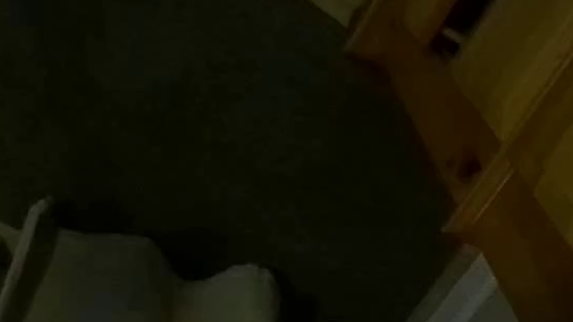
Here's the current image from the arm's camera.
Is the spot at <328, 215> nearer to the point the photo was taken from than the spot at <498, 100>? Write 1 for yes and 0 for no.
0
How far is the spot at <362, 139> from where the picture was taken (m)?
1.29
Depth to the spot at <115, 3>, please. (Unit: m)
1.17
What's the camera's distance to the spot at <266, 122> (m)?
1.26
the spot at <300, 180> further than 0.6 m from cam
Write 1 for yes and 0 for no.
1
distance the spot at <328, 215> and the spot at <266, 122>
(Unit: m)
0.21
What's the distance to the spot at <136, 137> from the camera position (m)?
1.26
